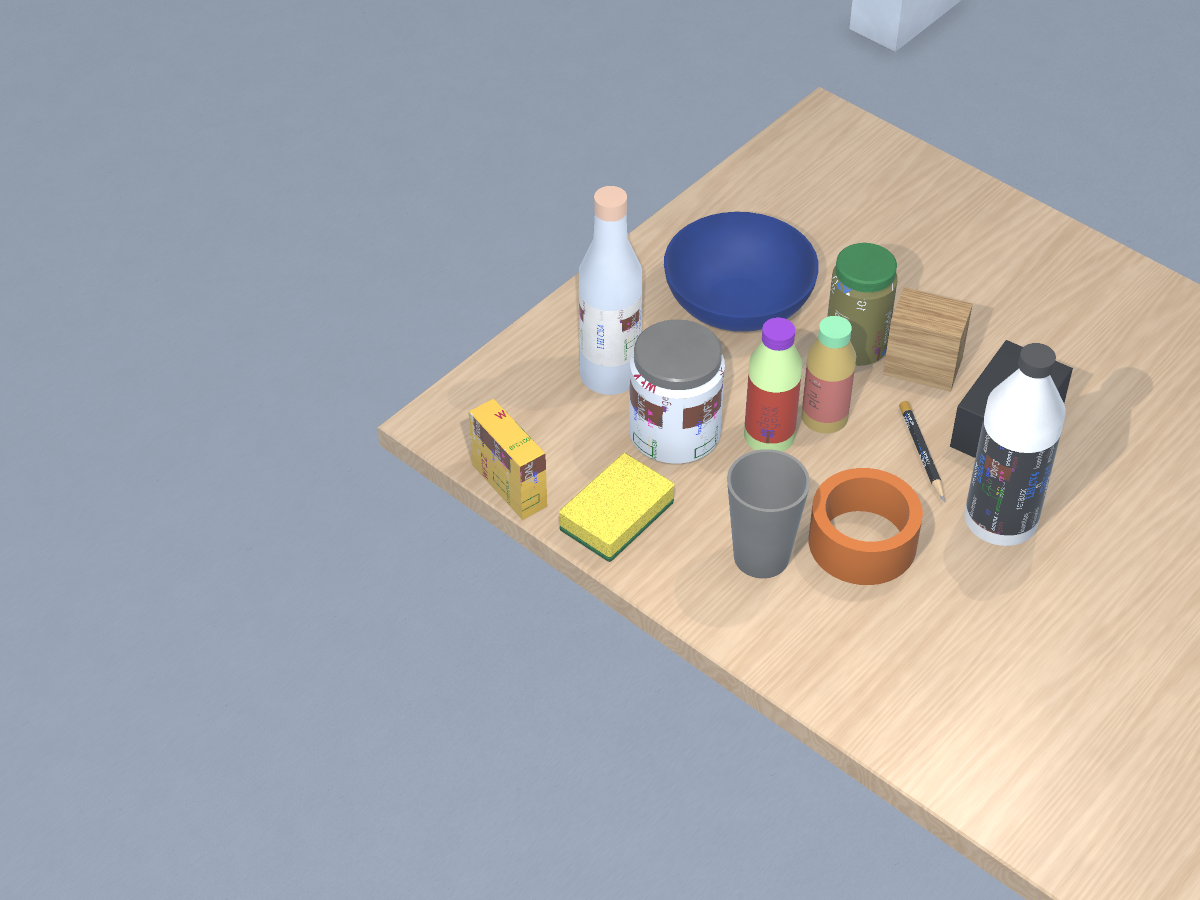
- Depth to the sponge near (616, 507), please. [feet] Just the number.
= 6.1
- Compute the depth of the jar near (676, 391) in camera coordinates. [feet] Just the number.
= 6.1
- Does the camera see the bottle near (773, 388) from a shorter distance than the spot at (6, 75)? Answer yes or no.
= yes
